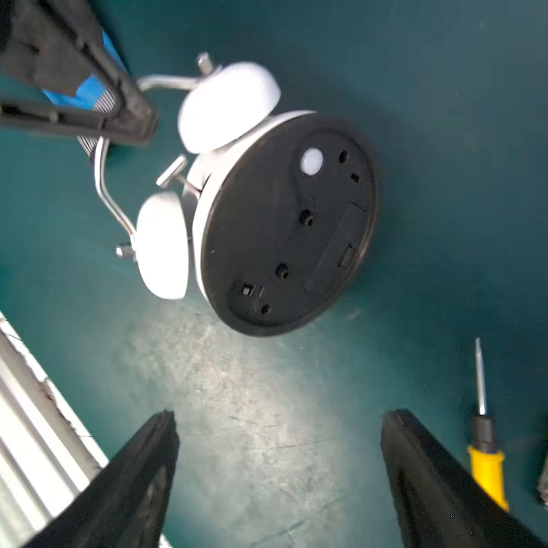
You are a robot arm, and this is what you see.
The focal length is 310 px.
> What is the depth gap between the gripper fingertips and the screwdriver @ [487, 470], along the approach direction only?
(A) 3.7cm
(B) 5.7cm
(C) 2.4cm
(B)
> The alarm @ [287, 227]: how far above or below the gripper axis, as the wrist camera sees it?
(A) 2.9cm down
(B) 2.9cm up
(B)
> How far forward of the tool tip is the alarm @ [287, 227], along the tool axis?
(A) 4.2cm
(B) 6.2cm
(C) 13.5cm
(D) 9.1cm
(D)
> L/R offset to the alarm @ [287, 227] from the tips?
0.6cm to the right
> To center the screwdriver @ [487, 470] on the gripper's axis, what sideways and vertical motion is required?
(A) 13.4cm to the left, 11.0cm down
(B) 13.4cm to the left, 11.0cm up
(C) 13.4cm to the right, 11.0cm up
(D) 13.4cm to the right, 11.0cm down
(D)
